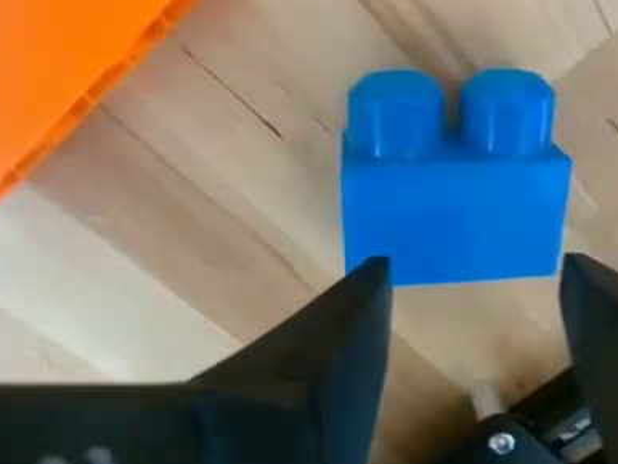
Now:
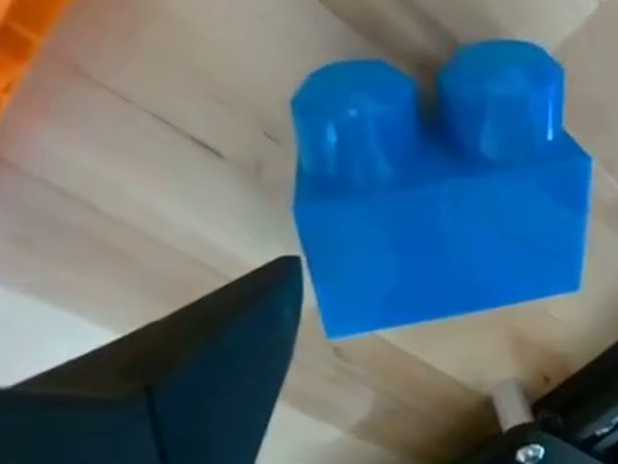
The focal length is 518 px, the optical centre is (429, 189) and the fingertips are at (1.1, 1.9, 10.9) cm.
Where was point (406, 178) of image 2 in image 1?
[428, 158]
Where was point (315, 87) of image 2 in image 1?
[368, 84]
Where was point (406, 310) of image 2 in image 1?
[418, 267]
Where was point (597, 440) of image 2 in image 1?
[562, 445]
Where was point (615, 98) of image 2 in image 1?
[595, 129]
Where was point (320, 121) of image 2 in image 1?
[370, 108]
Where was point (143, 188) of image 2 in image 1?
[212, 153]
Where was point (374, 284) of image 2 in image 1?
[396, 239]
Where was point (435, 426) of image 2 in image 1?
[417, 419]
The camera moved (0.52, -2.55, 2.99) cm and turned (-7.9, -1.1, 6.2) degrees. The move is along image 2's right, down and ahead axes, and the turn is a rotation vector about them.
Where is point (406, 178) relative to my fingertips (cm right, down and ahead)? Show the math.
Same point in image 1: (428, 158)
Lens distortion: small
Without the rotation = (428, 158) rotated by (7.9, 1.1, -6.2) degrees = (431, 85)
Parallax in y = 85 - 178 = -93 px
Pixels from centre = 85 - 189 = -104 px
Depth = (focal length * move down - pixels from centre * move ahead) / parallax = (518 * (-2.55) - (-104) * 2.99) / (-93) = (-1320.9 - (-310.96)) / (-93) = -1009.94 / (-93) = 10.9 cm
Right of the camera = (x - centre x) * depth / focal length = (406 - 429) * 10.9 / 518 = -0.5 cm
Down from the camera = (y - centre y) * depth / focal length = (178 - 189) * 10.9 / 518 = -0.2 cm
From the fingertips = (right, down, depth) - fingertips = (-0.5, -0.2, 10.9) - (1.1, 1.9, 10.9) = (-1.6, -2.1, 0.0) cm
Would the fingertips close on that exact spot? no
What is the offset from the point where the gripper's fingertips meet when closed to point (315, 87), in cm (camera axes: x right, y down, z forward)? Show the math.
Same point in image 1: (368, 84)
Lens distortion: small
Without the rotation = (368, 84) rotated by (7.9, 1.1, -6.2) degrees = (361, 15)
Parallax in y = 15 - 87 = -72 px
Pixels from centre = 15 - 189 = -174 px
Depth = (focal length * move down - pixels from centre * move ahead) / parallax = (518 * (-2.55) - (-174) * 2.99) / (-72) = (-1320.9 - (-520.26)) / (-72) = -800.64 / (-72) = 11.1 cm
Right of the camera = (x - centre x) * depth / focal length = (315 - 429) * 11.1 / 518 = -2.4 cm
Down from the camera = (y - centre y) * depth / focal length = (87 - 189) * 11.1 / 518 = -2.2 cm
From the fingertips = (right, down, depth) - fingertips = (-2.4, -2.2, 11.1) - (1.1, 1.9, 10.9) = (-3.5, -4.1, 0.2) cm
Would the fingertips close on that exact spot? no
